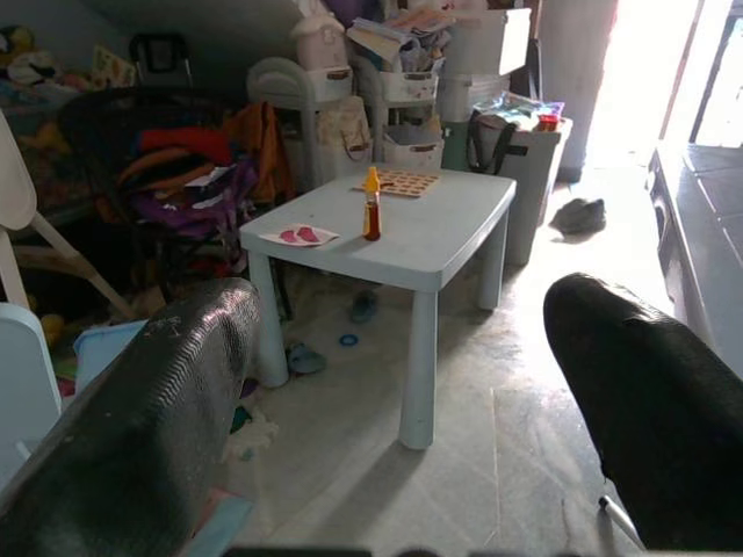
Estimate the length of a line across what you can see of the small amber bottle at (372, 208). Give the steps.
Real size ~ 15.5 cm
Edges: (372, 167), (372, 240)
Size in pixels = 240 - 167 = 73 px
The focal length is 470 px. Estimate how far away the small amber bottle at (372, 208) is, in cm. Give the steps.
Depth = focal length * real size / size in pixels = 470 * 15.5 / 73 = 99.8 cm
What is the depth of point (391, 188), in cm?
133.9
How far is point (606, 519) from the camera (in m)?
0.937
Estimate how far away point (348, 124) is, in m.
1.545
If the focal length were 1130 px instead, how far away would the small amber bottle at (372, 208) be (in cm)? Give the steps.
Depth = focal length * real size / size in pixels = 1130 * 15.5 / 73 = 239.9 cm
